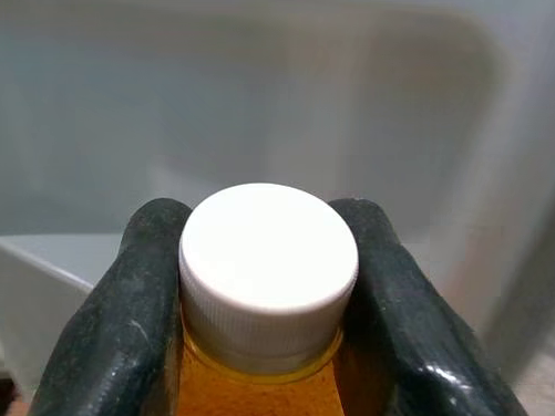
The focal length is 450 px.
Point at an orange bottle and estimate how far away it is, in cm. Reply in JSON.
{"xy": [269, 255], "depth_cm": 6.8}
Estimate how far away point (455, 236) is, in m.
0.17
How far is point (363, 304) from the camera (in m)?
0.07
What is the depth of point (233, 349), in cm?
6.8
